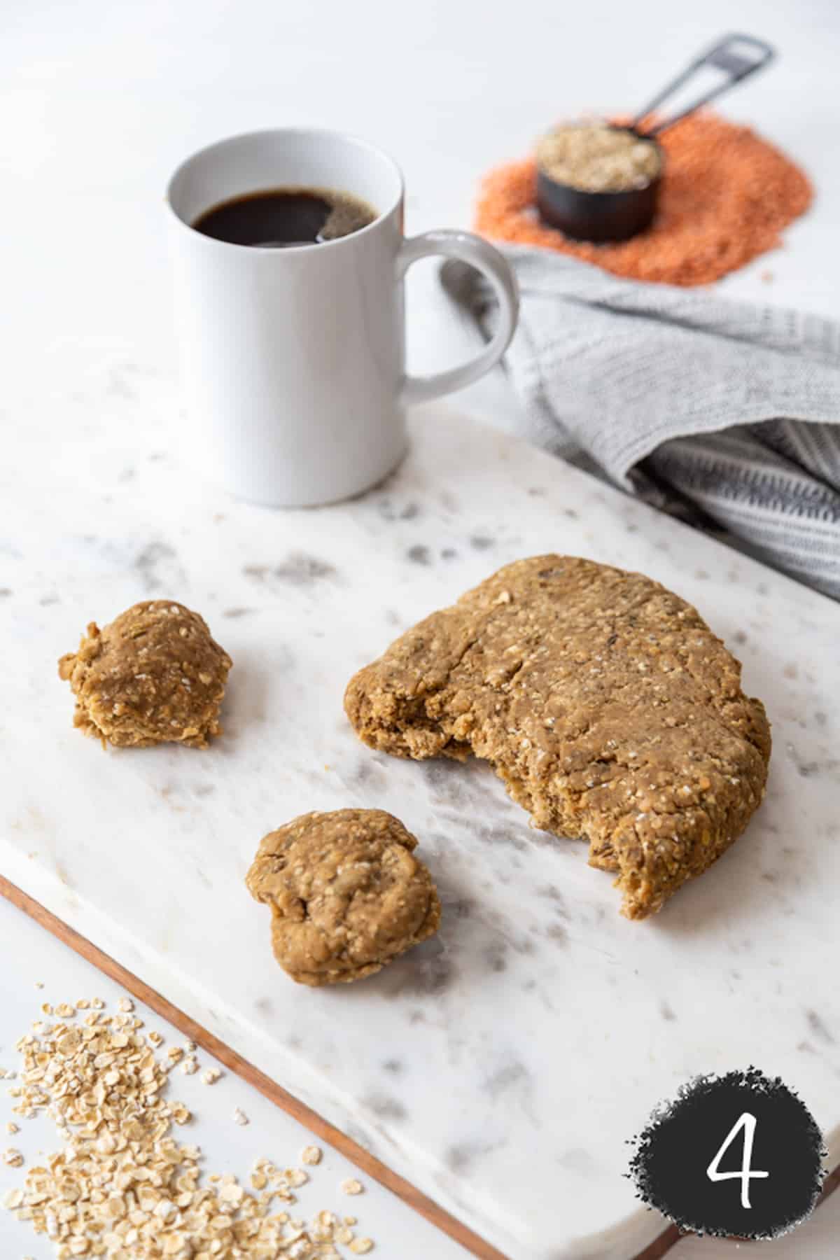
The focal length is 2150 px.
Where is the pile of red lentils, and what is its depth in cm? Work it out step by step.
Position in the image: (691, 206)
Edges: (475, 226), (810, 193)
Apparent span = √((810 - 475)² + (226 - 193)²) = 337 px
Physical span ≈ 15.2 cm
Distance from the camera = focal length · physical span / apparent span = 2150 · 15.2 / 337 = 97.0 cm
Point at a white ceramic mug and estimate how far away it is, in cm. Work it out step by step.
Position in the image: (306, 321)
Edges: (302, 129), (310, 503)
Apparent span = √((310 - 302)² + (503 - 129)²) = 374 px
Physical span ≈ 12.9 cm
Distance from the camera = focal length · physical span / apparent span = 2150 · 12.9 / 374 = 74.2 cm
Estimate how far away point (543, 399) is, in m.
0.81
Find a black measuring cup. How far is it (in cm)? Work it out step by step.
Position in the image: (645, 198)
Edges: (564, 233), (756, 39)
Apparent span = √((756 - 564)² + (233 - 39)²) = 273 px
Physical span ≈ 11.9 cm
Distance from the camera = focal length · physical span / apparent span = 2150 · 11.9 / 273 = 93.7 cm
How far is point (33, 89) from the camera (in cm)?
109.5
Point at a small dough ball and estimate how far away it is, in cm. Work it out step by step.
Position in the image: (344, 894)
Edges: (246, 880), (439, 907)
Apparent span = √((439 - 246)² + (907 - 880)²) = 195 px
Physical span ≈ 5.6 cm
Distance from the camera = focal length · physical span / apparent span = 2150 · 5.6 / 195 = 61.7 cm
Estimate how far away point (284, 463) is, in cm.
75.4
